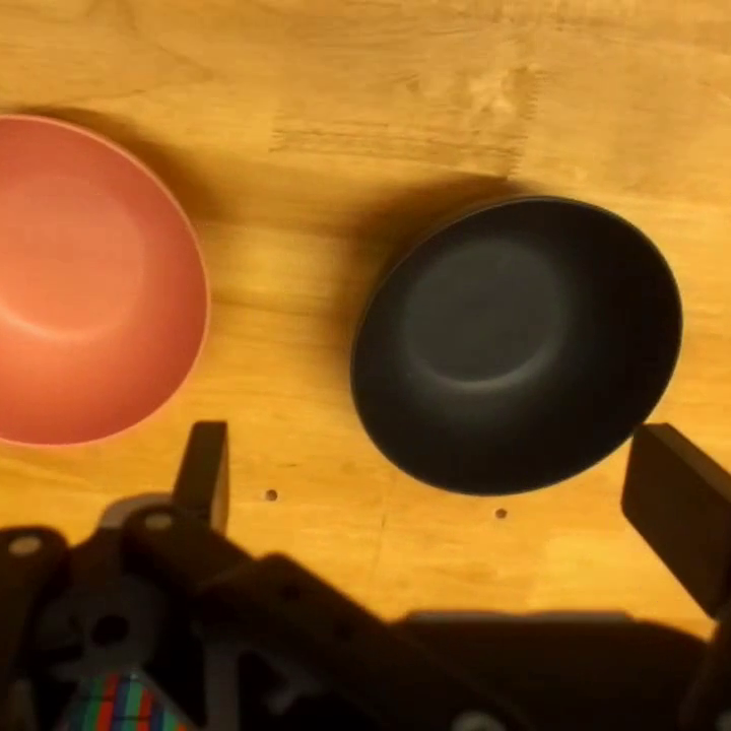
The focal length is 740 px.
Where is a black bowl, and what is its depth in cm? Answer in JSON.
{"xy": [516, 348], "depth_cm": 44.8}
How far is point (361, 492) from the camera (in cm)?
50.1
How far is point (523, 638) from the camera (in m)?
0.093
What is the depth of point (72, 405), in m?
0.424
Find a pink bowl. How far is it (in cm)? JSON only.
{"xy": [28, 275], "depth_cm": 42.5}
